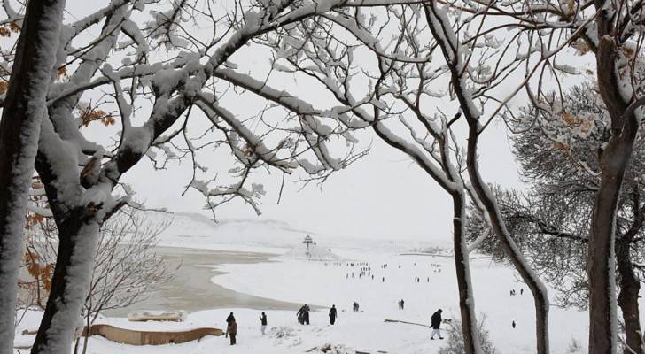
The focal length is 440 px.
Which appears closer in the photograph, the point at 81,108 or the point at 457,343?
the point at 81,108

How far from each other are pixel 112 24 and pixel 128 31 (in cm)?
32

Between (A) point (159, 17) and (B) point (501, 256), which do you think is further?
(B) point (501, 256)

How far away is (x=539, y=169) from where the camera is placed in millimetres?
10750

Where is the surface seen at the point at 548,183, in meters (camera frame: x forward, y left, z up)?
(10.87, -5.54, -0.16)

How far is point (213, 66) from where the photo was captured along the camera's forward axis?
3.12 meters

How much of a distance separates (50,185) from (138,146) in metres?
0.52

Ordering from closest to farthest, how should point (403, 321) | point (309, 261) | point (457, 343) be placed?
point (457, 343) < point (403, 321) < point (309, 261)

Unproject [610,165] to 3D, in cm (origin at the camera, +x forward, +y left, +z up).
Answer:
(254, -165, 6)

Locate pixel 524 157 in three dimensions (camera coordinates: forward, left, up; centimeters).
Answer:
(1137, -518, 49)

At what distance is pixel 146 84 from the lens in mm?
3896

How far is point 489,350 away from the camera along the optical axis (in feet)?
42.6

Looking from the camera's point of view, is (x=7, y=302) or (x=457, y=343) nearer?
(x=7, y=302)

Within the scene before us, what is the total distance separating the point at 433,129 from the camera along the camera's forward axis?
4.36 metres

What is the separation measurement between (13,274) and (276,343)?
16.3 metres

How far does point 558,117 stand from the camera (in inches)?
161

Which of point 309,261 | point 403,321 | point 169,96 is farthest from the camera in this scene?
point 309,261

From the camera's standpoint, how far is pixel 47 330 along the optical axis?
223 cm

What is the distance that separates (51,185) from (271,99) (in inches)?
67.3

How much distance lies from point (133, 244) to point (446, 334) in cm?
1190

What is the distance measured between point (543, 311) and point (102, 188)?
3.19 m

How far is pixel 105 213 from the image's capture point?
2.57 m

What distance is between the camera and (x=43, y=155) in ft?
8.34
